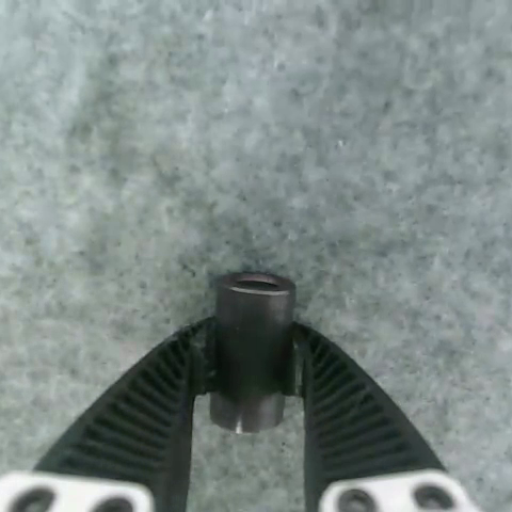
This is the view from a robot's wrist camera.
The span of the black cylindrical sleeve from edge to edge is 1.8 centimeters.
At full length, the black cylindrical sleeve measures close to 3.7 centimeters.
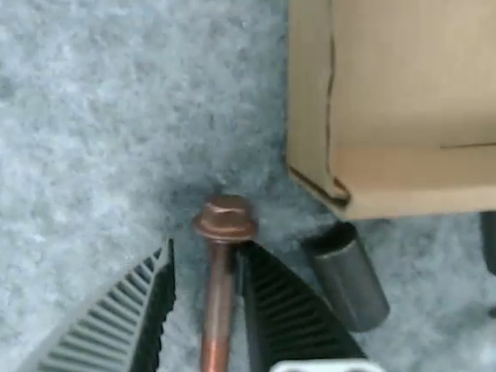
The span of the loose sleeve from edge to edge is 1.7 centimeters.
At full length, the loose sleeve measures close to 3.5 centimeters.
